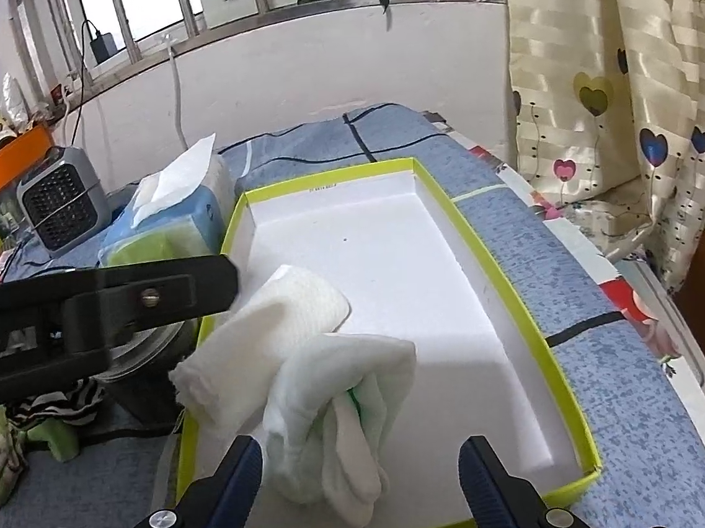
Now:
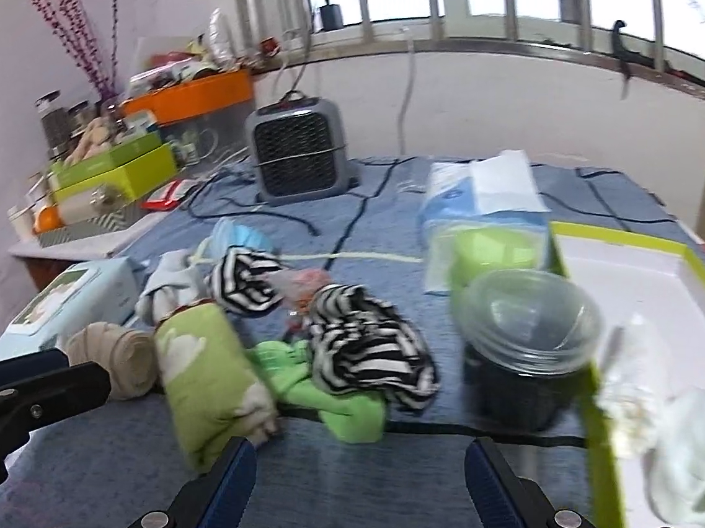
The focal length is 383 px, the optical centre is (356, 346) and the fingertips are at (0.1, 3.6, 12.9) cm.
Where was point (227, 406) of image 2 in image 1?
out of view
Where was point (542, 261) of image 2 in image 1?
[201, 246]
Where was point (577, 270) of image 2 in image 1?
[266, 234]
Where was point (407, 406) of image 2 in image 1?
[76, 425]
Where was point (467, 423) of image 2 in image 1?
[128, 426]
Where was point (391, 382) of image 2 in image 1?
[48, 412]
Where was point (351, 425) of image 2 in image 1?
[55, 448]
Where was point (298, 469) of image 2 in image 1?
[36, 490]
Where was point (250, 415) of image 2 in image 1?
out of view
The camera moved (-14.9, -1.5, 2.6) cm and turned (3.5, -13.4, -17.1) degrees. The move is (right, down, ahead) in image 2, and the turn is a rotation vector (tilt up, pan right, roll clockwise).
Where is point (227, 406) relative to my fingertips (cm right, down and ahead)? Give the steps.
Same point in image 1: out of view, so can't triangulate
Depth by eye: about 16.9 cm
Right of the camera: about -6.0 cm
Down from the camera: about 2.8 cm
From the fingertips = (right, down, depth) - fingertips = (-6.0, 2.8, 16.9) - (0.1, 3.6, 12.9) = (-6.1, -0.8, 4.0) cm
Is that point where the fingertips would close? no
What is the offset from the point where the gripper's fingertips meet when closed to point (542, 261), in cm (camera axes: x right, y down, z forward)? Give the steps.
Same point in image 1: (201, 246)
Lens distortion: too large to triangulate
Depth by eye: about 22.8 cm
Right of the camera: about 12.4 cm
Down from the camera: about -5.7 cm
From the fingertips = (right, down, depth) - fingertips = (12.4, -5.7, 22.8) - (0.1, 3.6, 12.9) = (12.3, -9.3, 9.9) cm
Is that point where the fingertips would close? no
